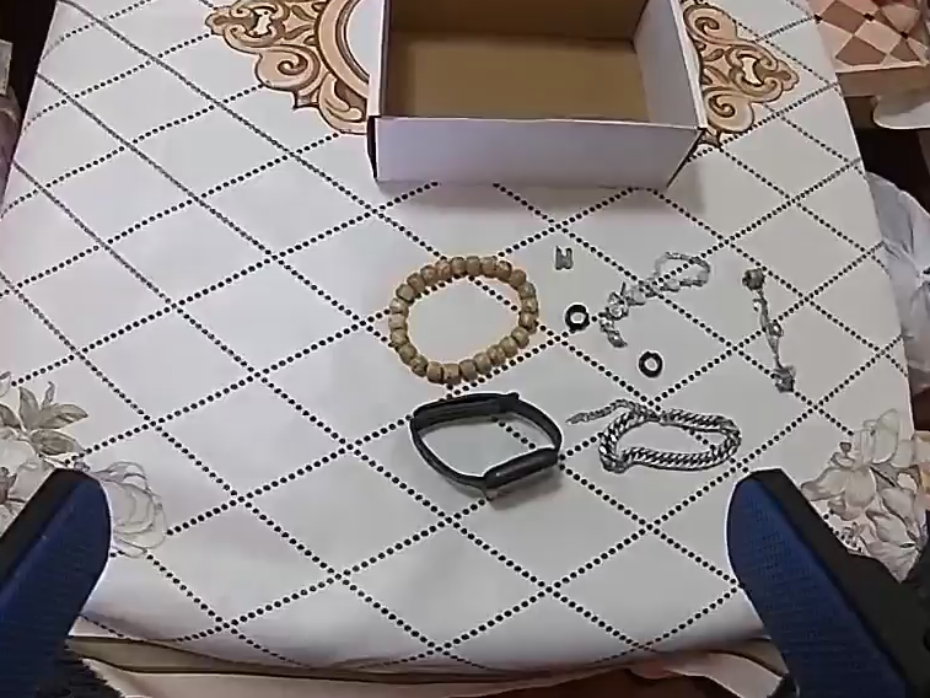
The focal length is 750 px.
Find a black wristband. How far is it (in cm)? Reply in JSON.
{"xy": [493, 404], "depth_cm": 37.7}
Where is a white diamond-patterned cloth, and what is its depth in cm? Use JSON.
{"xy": [199, 254], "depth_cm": 41.6}
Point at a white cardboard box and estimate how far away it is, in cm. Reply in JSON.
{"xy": [520, 71], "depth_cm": 47.0}
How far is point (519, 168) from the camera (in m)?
0.42
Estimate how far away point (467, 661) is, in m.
0.34
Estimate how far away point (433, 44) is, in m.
0.47
